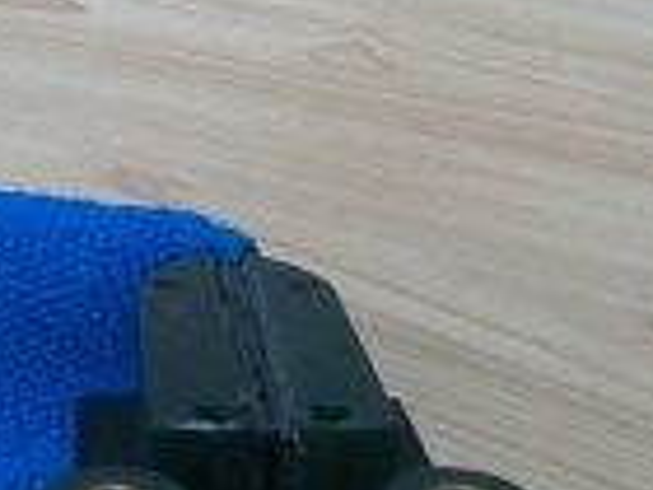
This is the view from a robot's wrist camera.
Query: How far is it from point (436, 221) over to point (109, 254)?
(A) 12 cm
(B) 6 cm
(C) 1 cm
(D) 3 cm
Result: (A) 12 cm
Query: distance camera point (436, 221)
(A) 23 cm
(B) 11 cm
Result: (A) 23 cm
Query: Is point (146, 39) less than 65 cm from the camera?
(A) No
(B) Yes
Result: (B) Yes
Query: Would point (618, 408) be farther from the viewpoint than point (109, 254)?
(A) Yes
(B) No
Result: (A) Yes
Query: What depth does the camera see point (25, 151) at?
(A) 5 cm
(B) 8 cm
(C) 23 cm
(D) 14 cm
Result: (C) 23 cm
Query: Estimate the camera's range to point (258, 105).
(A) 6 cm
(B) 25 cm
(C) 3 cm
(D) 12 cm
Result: (B) 25 cm
